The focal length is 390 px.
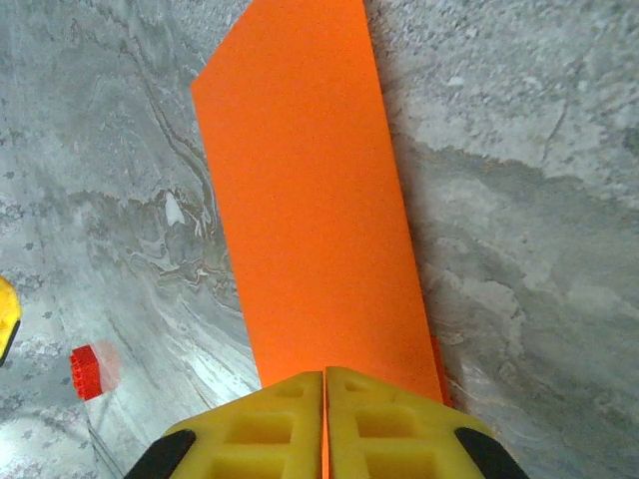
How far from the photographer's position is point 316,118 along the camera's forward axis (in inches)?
4.32

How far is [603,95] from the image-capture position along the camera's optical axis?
6.4cm

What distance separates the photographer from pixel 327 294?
121 millimetres

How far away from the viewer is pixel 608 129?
0.213ft

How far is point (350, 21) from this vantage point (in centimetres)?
9.4

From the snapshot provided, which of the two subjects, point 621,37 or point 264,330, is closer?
point 621,37

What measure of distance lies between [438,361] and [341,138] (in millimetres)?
63

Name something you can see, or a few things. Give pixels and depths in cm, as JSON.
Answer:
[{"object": "paper", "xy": [305, 200], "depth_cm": 12.0}]

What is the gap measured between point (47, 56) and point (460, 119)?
1.229 ft

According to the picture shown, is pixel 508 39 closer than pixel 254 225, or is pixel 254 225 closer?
pixel 508 39

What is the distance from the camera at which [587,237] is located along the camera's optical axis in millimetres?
70

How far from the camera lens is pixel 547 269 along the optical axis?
7.7 cm

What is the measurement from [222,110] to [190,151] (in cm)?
3.8

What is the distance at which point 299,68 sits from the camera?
110 millimetres

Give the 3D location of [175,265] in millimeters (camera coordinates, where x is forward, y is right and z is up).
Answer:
(217, -81, -14)

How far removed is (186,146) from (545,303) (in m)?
0.155

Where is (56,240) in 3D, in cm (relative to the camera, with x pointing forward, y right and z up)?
(48.3, -33.1, -0.1)

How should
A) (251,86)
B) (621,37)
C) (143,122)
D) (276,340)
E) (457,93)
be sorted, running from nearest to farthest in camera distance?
(621,37)
(457,93)
(251,86)
(276,340)
(143,122)
